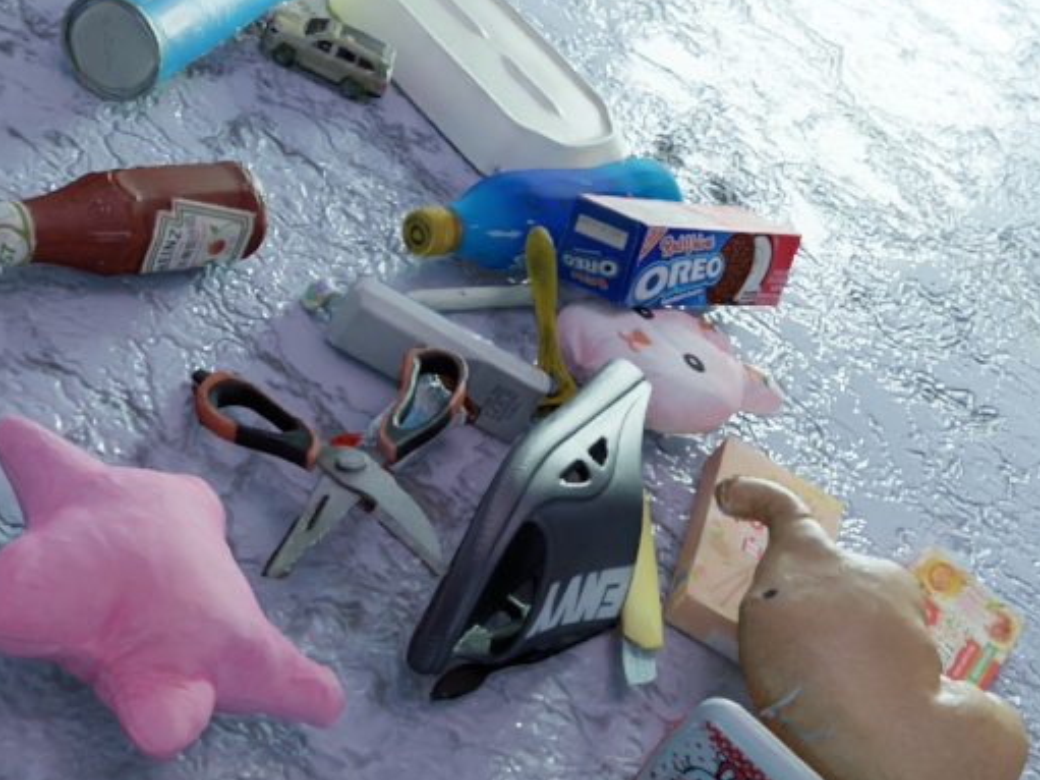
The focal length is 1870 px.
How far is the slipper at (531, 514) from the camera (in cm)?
95.5
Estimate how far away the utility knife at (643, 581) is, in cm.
102.1
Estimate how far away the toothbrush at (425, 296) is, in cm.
112.5
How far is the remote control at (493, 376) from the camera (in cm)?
105.3
